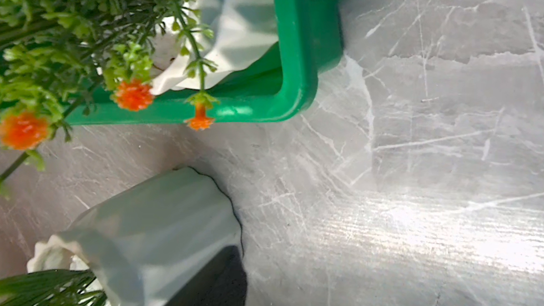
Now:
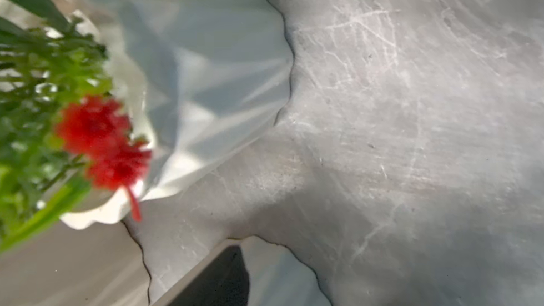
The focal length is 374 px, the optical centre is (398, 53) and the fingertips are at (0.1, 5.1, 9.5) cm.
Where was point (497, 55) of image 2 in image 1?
[366, 221]
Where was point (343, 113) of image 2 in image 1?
[279, 265]
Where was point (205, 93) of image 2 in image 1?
[164, 289]
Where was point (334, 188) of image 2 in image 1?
out of view
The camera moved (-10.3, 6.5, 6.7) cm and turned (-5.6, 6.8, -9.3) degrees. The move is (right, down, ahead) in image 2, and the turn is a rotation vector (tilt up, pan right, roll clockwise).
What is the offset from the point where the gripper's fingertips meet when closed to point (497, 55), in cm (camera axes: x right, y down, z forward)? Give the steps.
Match in image 1: (366, 221)
Lens distortion: small
Corrected for the turn = (366, 221) rotated by (5.6, -6.8, 9.3) degrees = (299, 171)
Shift in x = 299 − 497 = -198 px
Pixels from centre = 299 − 398 = -99 px
Depth = (focal length × move right − pixels from centre × move ahead) ÷ shift = (374 × (-10.3) − (-99) × 6.7) ÷ (-198) = (-3852.2 − (-663.3)) ÷ (-198) = -3188.9 ÷ (-198) = 16.1 cm
Right of the camera = (x − centre x) × depth ÷ focal length = (497 − 398) × 16.1 ÷ 374 = 4.3 cm
Down from the camera = (y − centre y) × depth ÷ focal length = (55 − 53) × 16.1 ÷ 374 = 0.1 cm
From the fingertips = (right, down, depth) − fingertips = (4.3, 0.1, 16.1) − (0.1, 5.1, 9.5) = (4.2, -5.0, 6.6) cm
Would the fingertips close on that exact spot? no
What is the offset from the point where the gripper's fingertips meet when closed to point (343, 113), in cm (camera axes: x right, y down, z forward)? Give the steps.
Match in image 1: (279, 265)
Lens distortion: small
Corrected for the turn = (279, 265) rotated by (5.6, -6.8, 9.3) degrees = (205, 203)
Shift in x = 205 − 343 = -138 px
Pixels from centre = 205 − 398 = -193 px
Depth = (focal length × move right − pixels from centre × move ahead) ÷ shift = (374 × (-10.3) − (-193) × 6.7) ÷ (-138) = (-3852.2 − (-1293.1)) ÷ (-138) = -2559.1 ÷ (-138) = 18.5 cm
Right of the camera ≈ -2.7 cm
Down from the camera ≈ 2.8 cm
From the fingertips = (right, down, depth) − fingertips = (-2.7, 2.8, 18.5) − (0.1, 5.1, 9.5) = (-2.8, -2.3, 9.0) cm
Would the fingertips close on that exact spot? no
